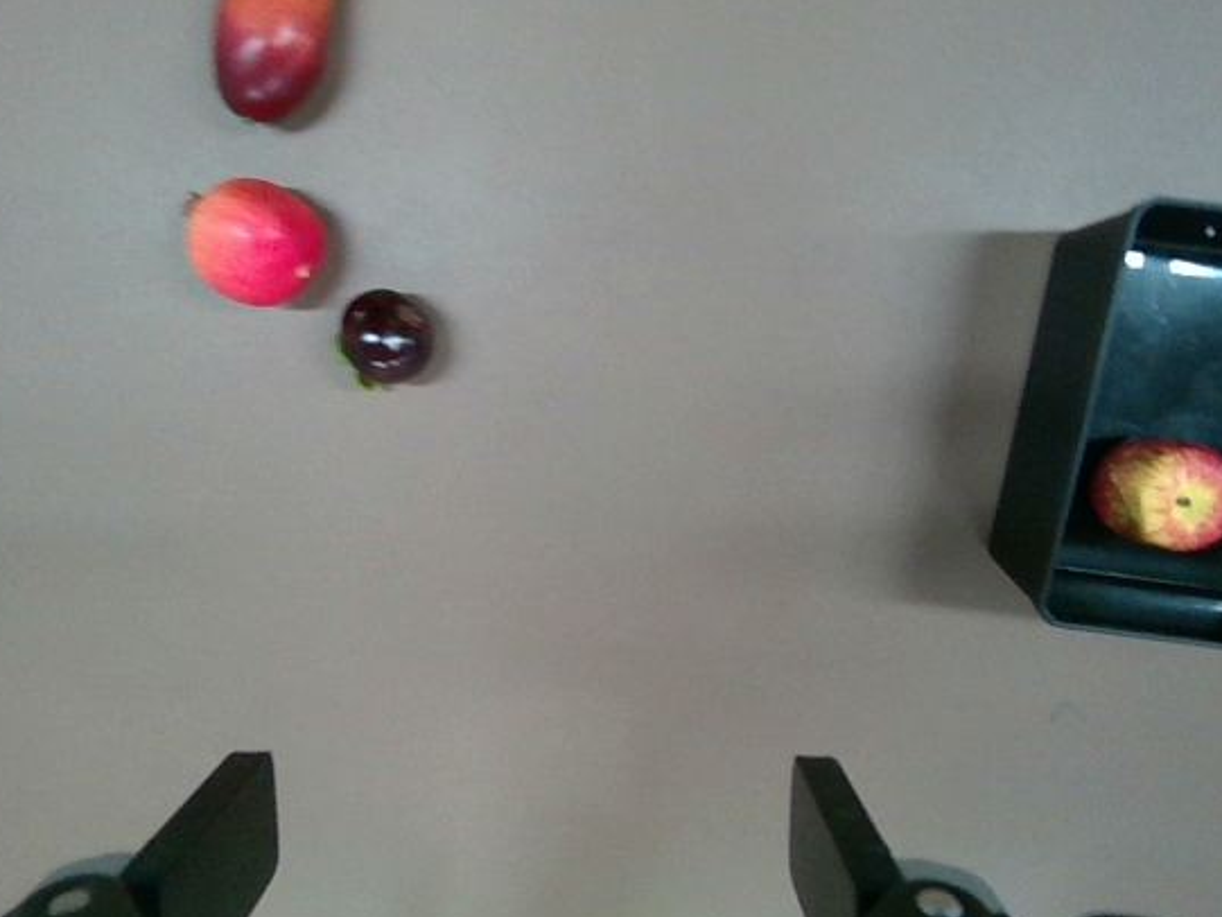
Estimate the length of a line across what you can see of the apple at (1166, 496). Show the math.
Actual span ≈ 6.6 cm
Opposite edges: (1157, 547), (1178, 440)
Span in pixels = √((1178 - 1157)² + (547 - 440)²) = 109 px
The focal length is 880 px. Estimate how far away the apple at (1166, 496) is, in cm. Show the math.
Distance = focal length · actual span / span in pixels = 880 · 6.6 / 109 = 53.3 cm
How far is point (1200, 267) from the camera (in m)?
0.56
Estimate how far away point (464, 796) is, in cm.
65.3
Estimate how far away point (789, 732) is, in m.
0.63
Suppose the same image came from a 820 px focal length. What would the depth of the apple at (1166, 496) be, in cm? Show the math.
Distance = focal length · actual span / span in pixels = 820 · 6.6 / 109 = 49.7 cm
